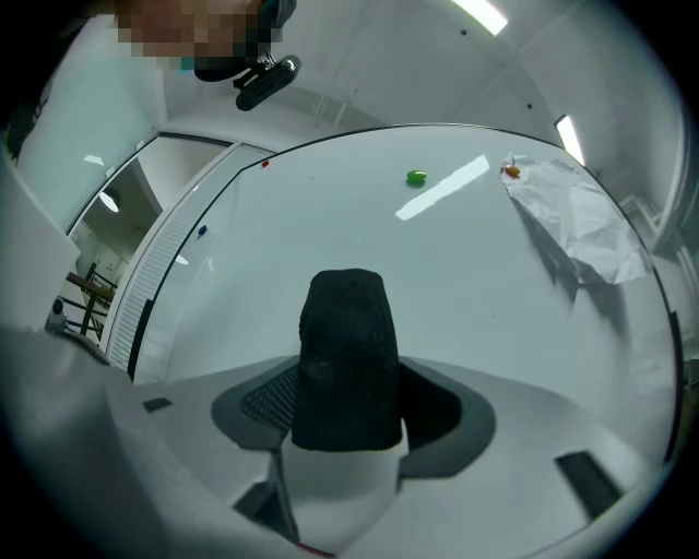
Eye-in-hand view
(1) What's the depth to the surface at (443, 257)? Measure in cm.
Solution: 15.4 centimeters
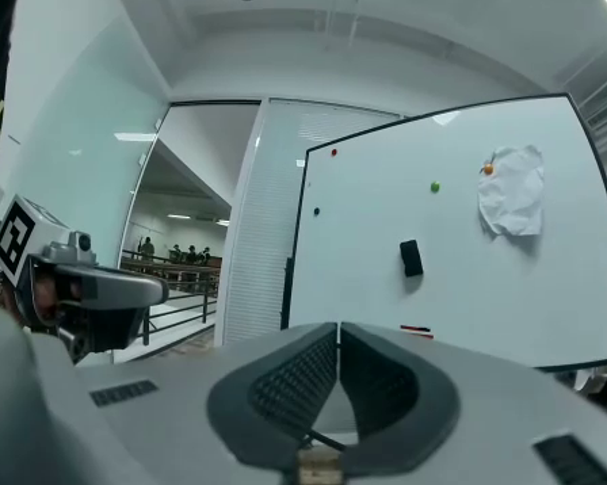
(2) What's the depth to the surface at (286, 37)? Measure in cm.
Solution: 193.0 centimeters
